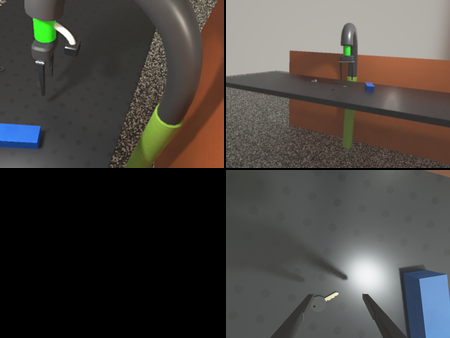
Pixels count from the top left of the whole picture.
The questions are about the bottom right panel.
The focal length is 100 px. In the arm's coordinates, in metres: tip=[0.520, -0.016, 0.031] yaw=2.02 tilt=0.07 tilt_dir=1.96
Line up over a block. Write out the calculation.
Block: at (428, 305)
Where the gripper would land: (336, 285)
Error right in the image ≈ 0.139 m
Error up in the image ≈ -0.023 m
Image right, in the arm's axes = (cos(yaw), sin(yaw)) = (cos(2.02), sin(2.02)) = (-0.434, 0.901)
Image up, in the arm's axes = (-sin(yaw), cos(yaw)) = (-0.901, -0.434)
Move = error right × image right + error up × image up = 0.139 × (-0.434, 0.901) + (-0.023) × (-0.901, -0.434) = (-0.040, 0.135) m
New position = tip + move = (0.520, -0.016) + (-0.040, 0.135) = (0.480, 0.119) m
Distance to move = √((-0.040)² + 0.135²) = 0.141 m
Lined up before moving (within 0.02 m)? 0.141 ≥ 0.02, so no
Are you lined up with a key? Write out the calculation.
Key: at (321, 301)
Where the gripper would land: (336, 285)
Error right in the image ≈ -0.026 m
Error up in the image ≈ -0.028 m
Image right, in the arm's axes = (cos(yaw), sin(yaw)) = (cos(2.02), sin(2.02)) = (-0.434, 0.901)
Image up, in the arm's axes = (-sin(yaw), cos(yaw)) = (-0.901, -0.434)
Move = error right × image right + error up × image up = -0.026 × (-0.434, 0.901) + (-0.028) × (-0.901, -0.434) = (0.037, -0.011) m
New position = tip + move = (0.520, -0.016) + (0.037, -0.011) = (0.557, -0.027) m
Distance to move = √(0.037² + (-0.011)²) = 0.039 m
Lined up (within 0.02 m)? 0.039 ≥ 0.02, so no
